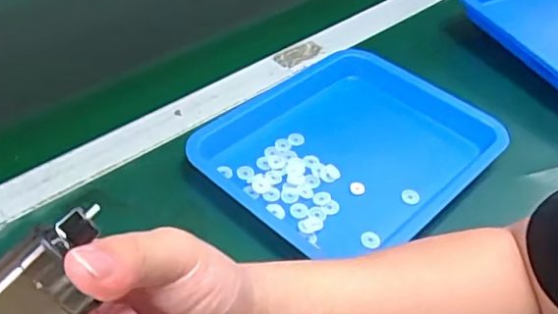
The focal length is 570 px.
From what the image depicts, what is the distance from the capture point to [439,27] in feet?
2.694

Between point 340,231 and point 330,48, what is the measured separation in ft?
1.014

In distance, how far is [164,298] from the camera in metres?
0.241

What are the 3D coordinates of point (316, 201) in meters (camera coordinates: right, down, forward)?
(0.036, 0.043, 0.547)

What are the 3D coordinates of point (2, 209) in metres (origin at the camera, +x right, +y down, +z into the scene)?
(-0.251, 0.048, 0.504)

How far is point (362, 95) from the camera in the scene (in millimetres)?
675

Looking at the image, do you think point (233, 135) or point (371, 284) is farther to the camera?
point (233, 135)

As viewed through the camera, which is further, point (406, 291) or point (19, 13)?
point (19, 13)

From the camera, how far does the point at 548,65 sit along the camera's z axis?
2.533 feet

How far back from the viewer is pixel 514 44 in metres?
0.785

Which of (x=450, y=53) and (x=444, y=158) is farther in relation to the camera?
(x=450, y=53)

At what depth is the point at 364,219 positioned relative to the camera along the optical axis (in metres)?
0.543

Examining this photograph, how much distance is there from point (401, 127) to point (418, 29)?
23.1cm

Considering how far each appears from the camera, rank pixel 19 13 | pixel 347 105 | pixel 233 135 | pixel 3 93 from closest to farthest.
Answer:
pixel 233 135 → pixel 347 105 → pixel 19 13 → pixel 3 93

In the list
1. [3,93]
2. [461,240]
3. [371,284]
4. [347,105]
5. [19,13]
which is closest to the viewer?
[371,284]

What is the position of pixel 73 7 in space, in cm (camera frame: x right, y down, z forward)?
(-38.4, -28.0, 105.9)

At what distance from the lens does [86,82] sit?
1.335 metres

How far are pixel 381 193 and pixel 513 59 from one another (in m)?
0.346

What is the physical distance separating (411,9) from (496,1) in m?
0.113

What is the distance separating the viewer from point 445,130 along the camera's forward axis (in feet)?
2.077

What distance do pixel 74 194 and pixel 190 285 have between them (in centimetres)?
32.3

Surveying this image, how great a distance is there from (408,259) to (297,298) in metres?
0.099

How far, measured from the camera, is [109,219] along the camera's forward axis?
0.509 m
